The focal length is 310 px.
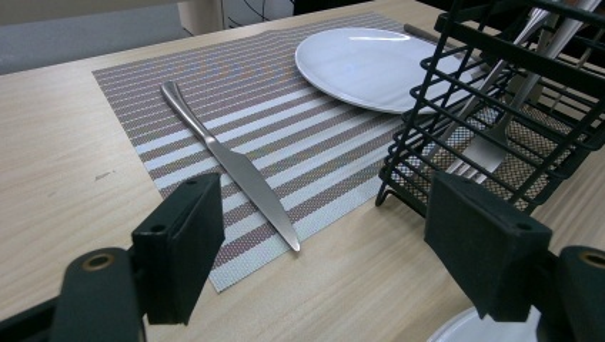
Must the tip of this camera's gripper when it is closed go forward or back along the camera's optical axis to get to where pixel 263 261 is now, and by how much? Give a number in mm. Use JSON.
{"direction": "forward", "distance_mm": 78}

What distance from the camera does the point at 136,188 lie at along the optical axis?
0.225 m

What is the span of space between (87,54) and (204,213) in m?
2.074

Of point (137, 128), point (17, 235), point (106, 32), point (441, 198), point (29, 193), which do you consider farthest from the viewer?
point (106, 32)

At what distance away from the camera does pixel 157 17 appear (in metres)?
2.109

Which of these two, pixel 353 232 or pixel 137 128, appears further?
pixel 137 128

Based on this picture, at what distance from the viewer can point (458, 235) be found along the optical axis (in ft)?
0.271

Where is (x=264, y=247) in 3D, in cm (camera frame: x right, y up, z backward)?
(-2.4, -4.9, -19.9)

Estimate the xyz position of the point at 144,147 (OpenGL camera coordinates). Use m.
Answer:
(-0.130, 0.020, -0.255)

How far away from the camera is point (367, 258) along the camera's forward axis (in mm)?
198

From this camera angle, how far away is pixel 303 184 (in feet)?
0.785

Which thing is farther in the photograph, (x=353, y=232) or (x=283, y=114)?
(x=283, y=114)

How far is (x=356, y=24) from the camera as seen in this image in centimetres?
48.9

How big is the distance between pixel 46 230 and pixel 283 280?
0.508ft

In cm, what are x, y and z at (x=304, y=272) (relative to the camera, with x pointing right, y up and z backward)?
(0.2, -6.2, -18.9)

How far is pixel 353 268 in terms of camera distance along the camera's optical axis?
0.633 ft

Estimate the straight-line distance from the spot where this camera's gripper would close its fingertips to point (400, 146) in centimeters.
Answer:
8.9

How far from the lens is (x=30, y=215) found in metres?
0.202

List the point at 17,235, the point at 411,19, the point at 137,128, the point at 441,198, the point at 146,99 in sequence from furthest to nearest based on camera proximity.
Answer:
the point at 411,19 → the point at 146,99 → the point at 137,128 → the point at 17,235 → the point at 441,198

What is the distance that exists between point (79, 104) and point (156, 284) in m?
0.300

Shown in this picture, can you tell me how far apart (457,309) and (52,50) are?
2.209m

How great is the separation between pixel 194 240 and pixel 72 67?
367 millimetres

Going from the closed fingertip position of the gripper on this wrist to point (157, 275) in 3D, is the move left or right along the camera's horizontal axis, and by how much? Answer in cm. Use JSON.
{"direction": "left", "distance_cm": 4.1}

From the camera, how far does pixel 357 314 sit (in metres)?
0.173

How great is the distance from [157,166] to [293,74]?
189mm

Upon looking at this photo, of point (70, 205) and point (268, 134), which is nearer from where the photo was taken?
point (70, 205)

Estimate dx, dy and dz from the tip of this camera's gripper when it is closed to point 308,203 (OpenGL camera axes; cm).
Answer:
(-0.4, -1.6, -11.3)
